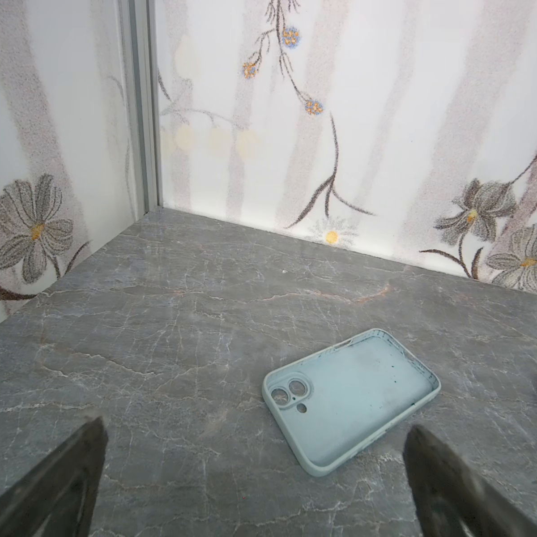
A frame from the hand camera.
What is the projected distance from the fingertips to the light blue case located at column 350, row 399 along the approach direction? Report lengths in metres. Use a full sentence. Looking down the gripper's axis, the fingertips are behind the light blue case located at column 350, row 399 by 0.110 metres.
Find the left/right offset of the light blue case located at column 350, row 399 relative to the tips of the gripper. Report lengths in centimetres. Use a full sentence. The TCP must translate sideways to align with the light blue case located at column 350, row 399, by 8.0 centimetres right.
